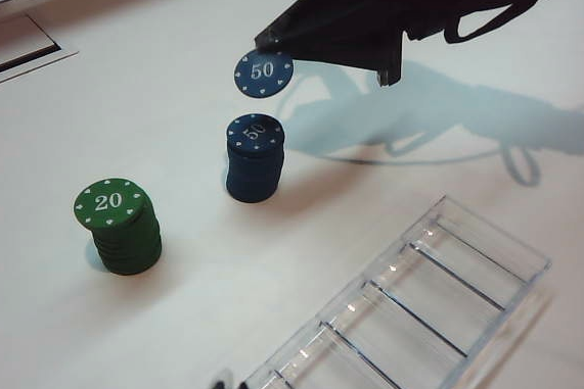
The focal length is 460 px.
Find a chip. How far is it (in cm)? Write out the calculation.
Location: (262, 74)
Opposite edges: (234, 74), (292, 74)
Size in the image = 292 − 234 = 58 px
Physical size ≈ 3.6 cm
Depth = focal length × physical size / size in the image = 460 × 3.6 / 58 = 28.6 cm
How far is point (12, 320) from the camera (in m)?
0.28
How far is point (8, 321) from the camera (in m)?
0.28
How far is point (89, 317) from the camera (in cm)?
27.7
